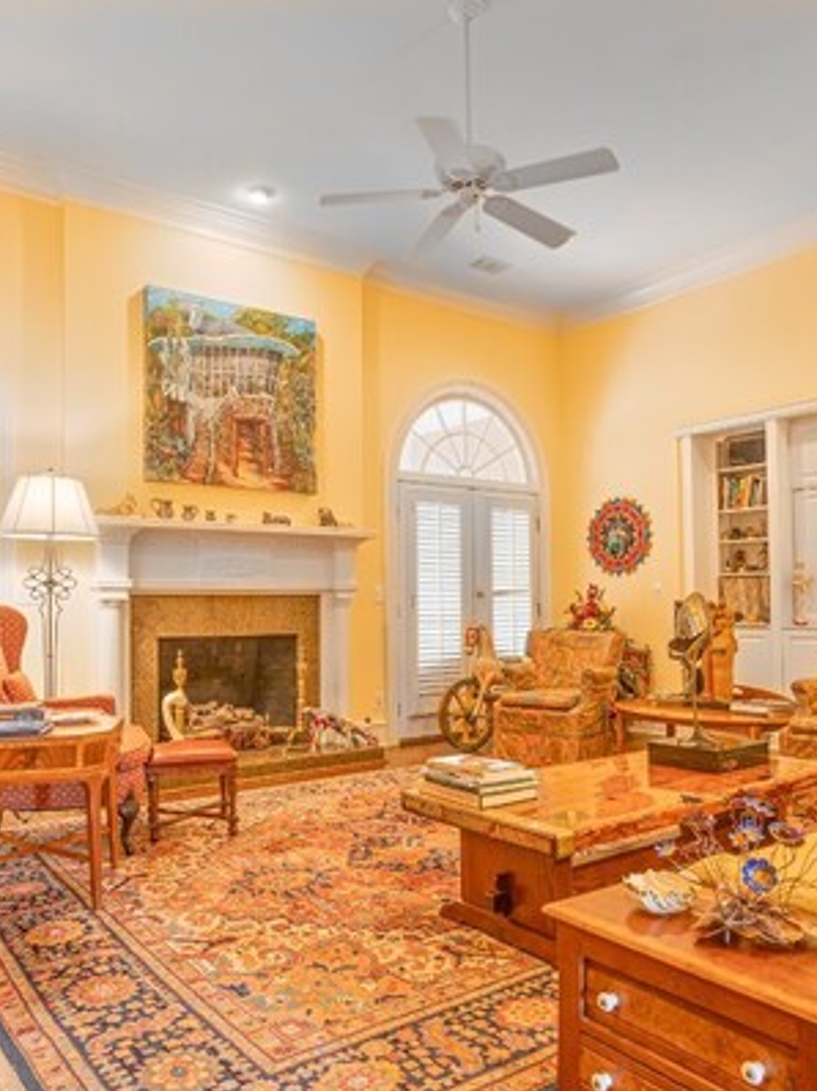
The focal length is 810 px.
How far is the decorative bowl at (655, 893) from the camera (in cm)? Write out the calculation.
Edges: (623, 884), (697, 889)
Physical size: about 14.0 cm
Apparent size = sqrt((697 - 623)^2 + (889 - 884)^2) = 74 px
Distance from the camera = focal length * physical size / apparent size = 810 * 14.0 / 74 = 153.2 cm
